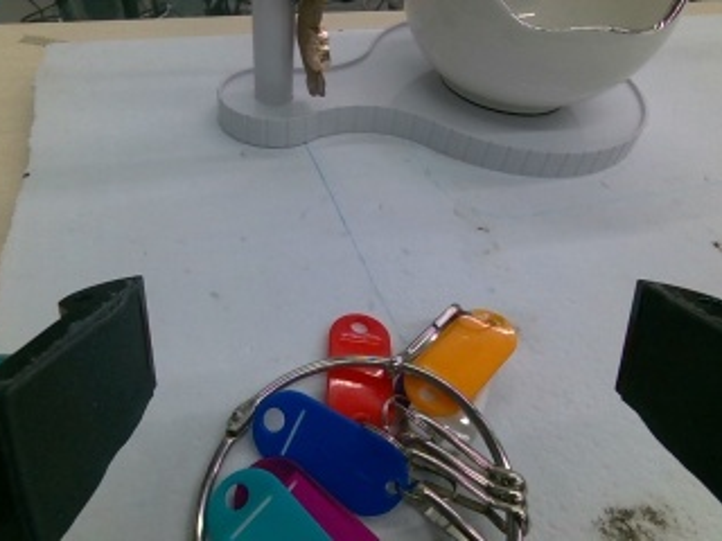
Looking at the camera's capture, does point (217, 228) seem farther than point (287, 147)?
No

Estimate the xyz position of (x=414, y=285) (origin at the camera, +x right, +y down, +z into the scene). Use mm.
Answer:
(21, 6, 199)

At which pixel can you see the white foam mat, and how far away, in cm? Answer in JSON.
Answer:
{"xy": [199, 226], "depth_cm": 20.6}

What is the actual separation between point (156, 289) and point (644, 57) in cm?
24.1

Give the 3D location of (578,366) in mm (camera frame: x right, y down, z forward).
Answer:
(80, 35, 183)

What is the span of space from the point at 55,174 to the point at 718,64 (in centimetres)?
46.8

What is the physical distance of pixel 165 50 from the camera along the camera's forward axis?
30.2 cm

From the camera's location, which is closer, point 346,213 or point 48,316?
point 48,316

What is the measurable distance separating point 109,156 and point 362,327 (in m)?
0.151

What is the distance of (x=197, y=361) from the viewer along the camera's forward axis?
0.537ft

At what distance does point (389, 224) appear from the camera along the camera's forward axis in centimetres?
22.1

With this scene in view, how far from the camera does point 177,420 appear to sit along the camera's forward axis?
15.0cm

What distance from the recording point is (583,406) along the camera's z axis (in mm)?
173

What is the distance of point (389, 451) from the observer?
139 mm

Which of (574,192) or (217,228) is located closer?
(217,228)

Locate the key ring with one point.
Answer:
[366,451]

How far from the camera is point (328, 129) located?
0.848 feet

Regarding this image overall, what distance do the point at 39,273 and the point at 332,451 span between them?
13.1 cm

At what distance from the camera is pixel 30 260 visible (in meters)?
0.183
